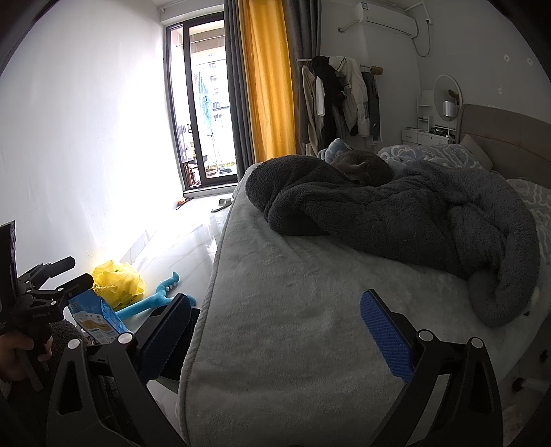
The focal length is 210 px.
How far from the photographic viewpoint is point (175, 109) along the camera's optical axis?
1.939 m

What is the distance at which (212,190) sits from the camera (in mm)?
2310

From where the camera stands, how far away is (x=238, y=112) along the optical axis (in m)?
1.767

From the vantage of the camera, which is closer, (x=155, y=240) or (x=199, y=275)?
(x=199, y=275)

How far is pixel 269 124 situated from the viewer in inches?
72.42

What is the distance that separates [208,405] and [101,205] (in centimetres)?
132.1

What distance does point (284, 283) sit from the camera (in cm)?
35.5

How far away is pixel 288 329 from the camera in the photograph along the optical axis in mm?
265

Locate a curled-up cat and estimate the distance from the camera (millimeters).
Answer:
(364, 169), 611 millimeters

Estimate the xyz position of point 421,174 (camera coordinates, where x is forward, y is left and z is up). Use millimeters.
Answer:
(463, -396, 157)

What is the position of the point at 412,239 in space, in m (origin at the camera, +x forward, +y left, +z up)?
(0.359, -0.272, -0.016)

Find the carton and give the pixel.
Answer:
(96, 316)

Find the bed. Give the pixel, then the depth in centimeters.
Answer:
(293, 292), 33.1 centimeters

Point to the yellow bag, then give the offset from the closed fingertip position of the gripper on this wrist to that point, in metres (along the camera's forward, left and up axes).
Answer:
(116,279), offset (0.717, 0.822, -0.209)

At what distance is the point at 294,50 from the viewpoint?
1.493m

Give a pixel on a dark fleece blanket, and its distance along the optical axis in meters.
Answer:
(395,220), 0.396 meters

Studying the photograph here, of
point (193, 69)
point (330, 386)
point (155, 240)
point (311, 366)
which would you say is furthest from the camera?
point (193, 69)

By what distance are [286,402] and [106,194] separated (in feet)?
4.728

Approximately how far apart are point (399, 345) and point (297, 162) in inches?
20.26

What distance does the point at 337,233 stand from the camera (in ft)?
1.421

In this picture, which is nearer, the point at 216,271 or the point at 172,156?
the point at 216,271

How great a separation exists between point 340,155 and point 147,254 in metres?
1.394
